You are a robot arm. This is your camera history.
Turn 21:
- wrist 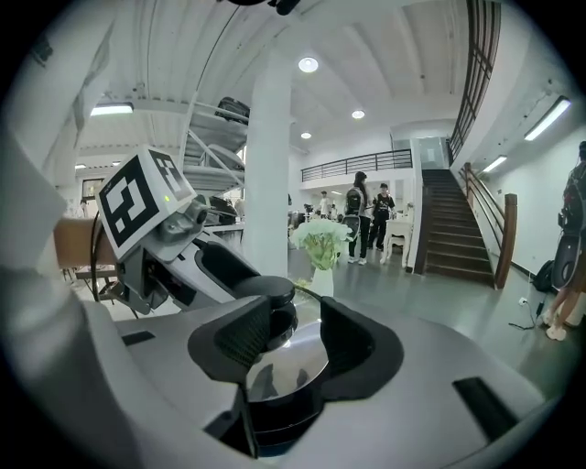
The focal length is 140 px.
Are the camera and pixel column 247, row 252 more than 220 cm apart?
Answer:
Nope.
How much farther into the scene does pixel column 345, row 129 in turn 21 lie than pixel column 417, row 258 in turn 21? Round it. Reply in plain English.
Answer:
Along the optical axis, pixel column 345, row 129 in turn 21 lies beyond pixel column 417, row 258 in turn 21 by 428 cm.
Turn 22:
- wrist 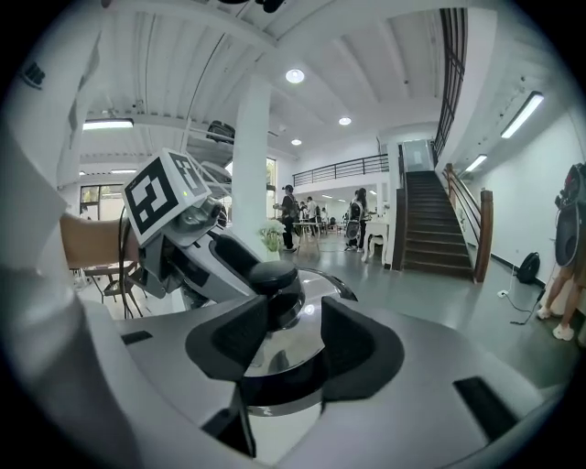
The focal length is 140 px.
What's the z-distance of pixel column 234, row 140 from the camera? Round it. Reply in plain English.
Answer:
Looking through the camera, pixel column 234, row 140 is about 113 cm away.
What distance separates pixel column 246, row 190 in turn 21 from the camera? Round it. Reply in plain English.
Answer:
The distance from the camera to pixel column 246, row 190 in turn 21 is 92 cm.
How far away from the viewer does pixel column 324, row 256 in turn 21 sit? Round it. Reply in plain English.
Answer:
Pixel column 324, row 256 in turn 21 lies at roughly 37 cm from the camera.
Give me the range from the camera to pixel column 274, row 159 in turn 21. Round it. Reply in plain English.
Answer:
The range from the camera to pixel column 274, row 159 in turn 21 is 90 cm.
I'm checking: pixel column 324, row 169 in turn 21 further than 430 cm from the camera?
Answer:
Yep.
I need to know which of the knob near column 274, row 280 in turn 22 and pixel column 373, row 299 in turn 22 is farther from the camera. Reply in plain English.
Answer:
Comparing how far the knob near column 274, row 280 in turn 22 and pixel column 373, row 299 in turn 22 are from the camera, the farther is pixel column 373, row 299 in turn 22.
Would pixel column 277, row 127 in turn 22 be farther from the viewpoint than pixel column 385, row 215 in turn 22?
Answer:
Yep.
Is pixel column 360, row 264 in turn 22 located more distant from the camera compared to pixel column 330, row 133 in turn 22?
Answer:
Nope.
